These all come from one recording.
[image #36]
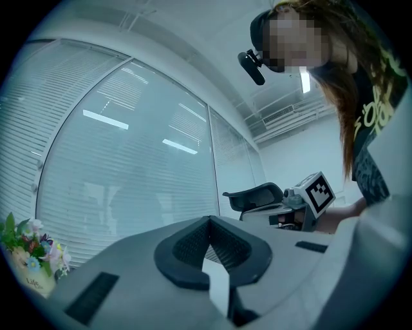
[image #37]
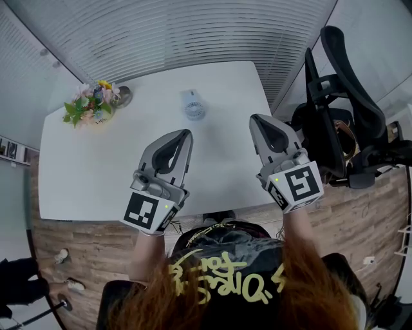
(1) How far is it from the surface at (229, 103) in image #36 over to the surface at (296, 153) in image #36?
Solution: roughly 2.26 m
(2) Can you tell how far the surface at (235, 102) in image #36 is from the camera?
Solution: roughly 2.28 m
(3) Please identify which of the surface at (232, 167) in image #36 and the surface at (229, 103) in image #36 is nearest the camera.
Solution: the surface at (232, 167) in image #36
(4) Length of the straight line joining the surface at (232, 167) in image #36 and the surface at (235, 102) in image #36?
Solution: roughly 2.10 m
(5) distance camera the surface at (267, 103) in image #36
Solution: roughly 2.18 m
